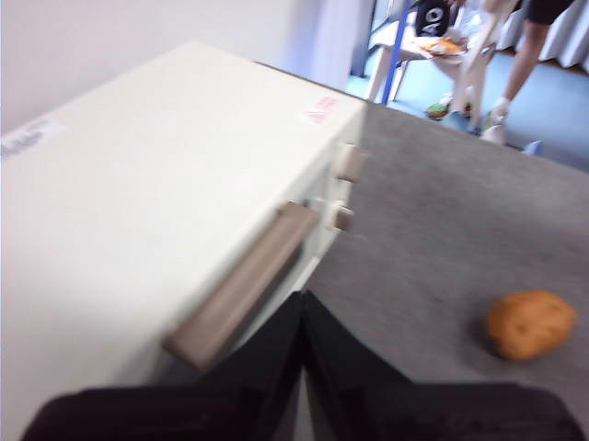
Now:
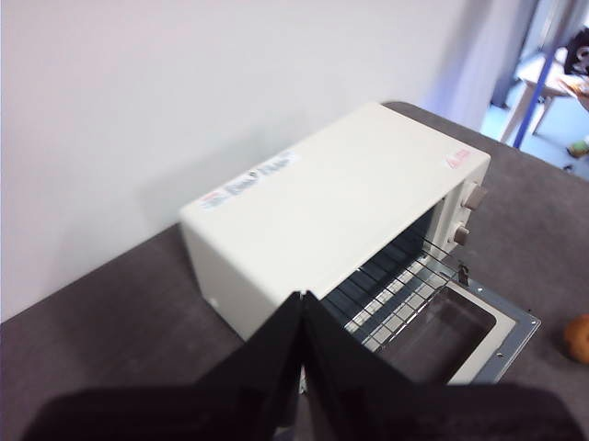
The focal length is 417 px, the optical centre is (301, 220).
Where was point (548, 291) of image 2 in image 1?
[453, 270]
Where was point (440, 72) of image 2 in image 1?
[293, 29]
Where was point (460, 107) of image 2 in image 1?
[321, 70]
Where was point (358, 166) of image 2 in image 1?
[170, 134]
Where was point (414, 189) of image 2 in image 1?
[263, 160]
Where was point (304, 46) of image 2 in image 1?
out of view
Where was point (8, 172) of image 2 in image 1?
out of view
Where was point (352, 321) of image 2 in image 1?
hidden
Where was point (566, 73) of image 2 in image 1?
[418, 35]
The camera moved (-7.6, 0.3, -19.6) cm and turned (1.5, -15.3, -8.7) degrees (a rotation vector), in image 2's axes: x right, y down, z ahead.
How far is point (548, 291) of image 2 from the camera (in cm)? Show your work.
Same point in image 1: (453, 270)
Lens distortion: small
With the camera's turn undone = (453, 270) rotated by (-1.5, 15.3, 8.7) degrees = (585, 325)
Parallax in x = 585 - 548 = 37 px
Pixels from centre = 585 - 301 = 284 px
Depth = (focal length × move right - pixels from centre × move ahead) / parallax = (417 × (-7.6) - 284 × (-19.6)) / 37 = (-3169.2 - (-5566.4)) / 37 = 2397.2 / 37 = 64.8 cm
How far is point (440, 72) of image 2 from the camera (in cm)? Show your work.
Same point in image 1: (293, 29)
Lens distortion: small
With the camera's turn undone = (293, 29) rotated by (-1.5, 15.3, 8.7) degrees = (435, 44)
Parallax in y = 44 - 72 = -28 px
Pixels from centre = 44 - 220 = -176 px
Depth = (focal length × move down - pixels from centre × move ahead) / parallax = (417 × 0.3 - (-176) × (-19.6)) / (-28) = (125.1 - 3449.6) / (-28) = -3324.5 / (-28) = 118.7 cm
